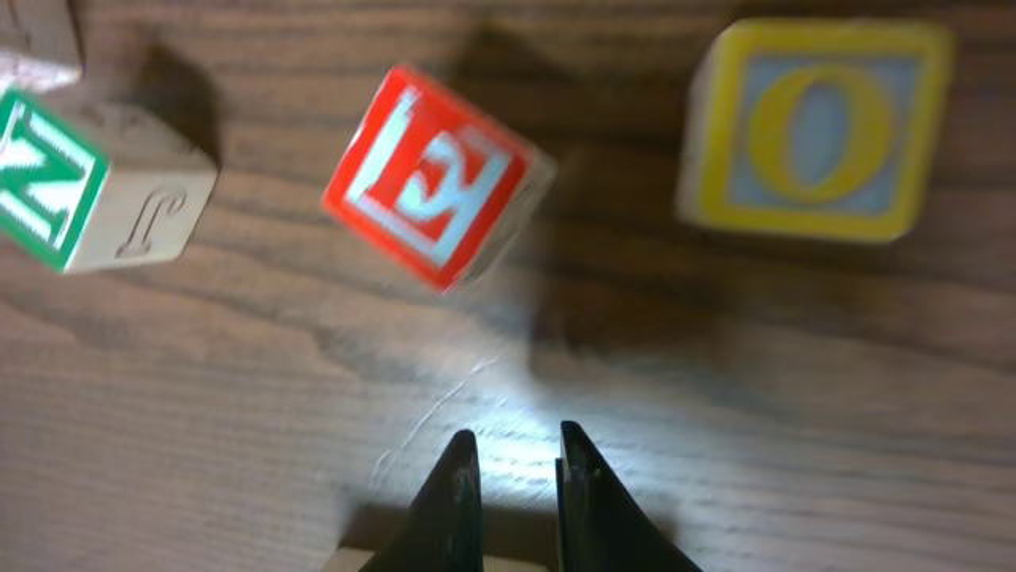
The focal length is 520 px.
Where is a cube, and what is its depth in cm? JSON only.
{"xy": [107, 180], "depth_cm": 10.5}
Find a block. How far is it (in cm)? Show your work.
Position in the image: (442, 180)
Edge pixels: (389, 254), (480, 113)
Apparent size = √((480 - 389)² + (254 - 113)²) = 168 px
True size ≈ 2.9 cm
Depth = focal length × true size / apparent size = 520 × 2.9 / 168 = 9.0 cm
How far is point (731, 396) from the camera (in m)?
0.11
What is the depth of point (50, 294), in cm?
15.2
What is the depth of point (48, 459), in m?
0.16
